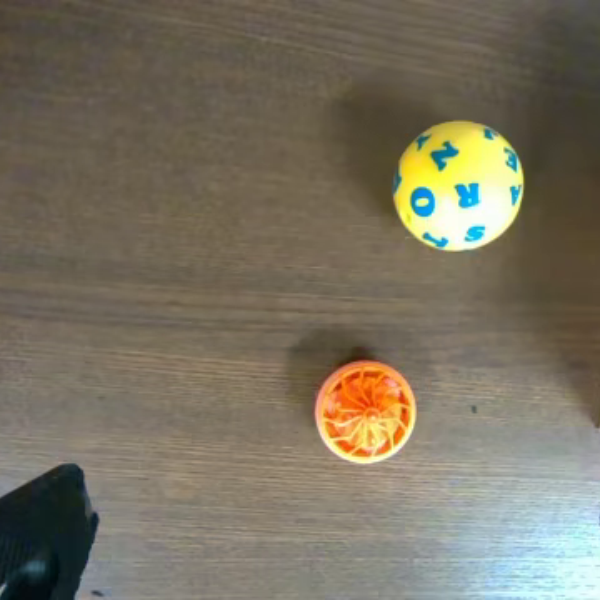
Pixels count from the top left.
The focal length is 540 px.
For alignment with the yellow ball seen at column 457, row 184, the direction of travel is right.
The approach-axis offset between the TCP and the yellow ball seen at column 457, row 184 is 18.0cm.
